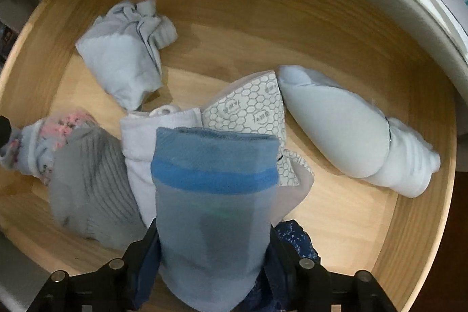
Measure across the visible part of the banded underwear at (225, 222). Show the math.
Actual span ≈ 5.1 cm
Edge pixels: (156, 215), (270, 228)
Span in the image = sqrt((270 - 156)^2 + (228 - 215)^2) = 115 px
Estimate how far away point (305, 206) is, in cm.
19.9
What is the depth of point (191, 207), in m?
0.08
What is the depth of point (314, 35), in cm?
19.3
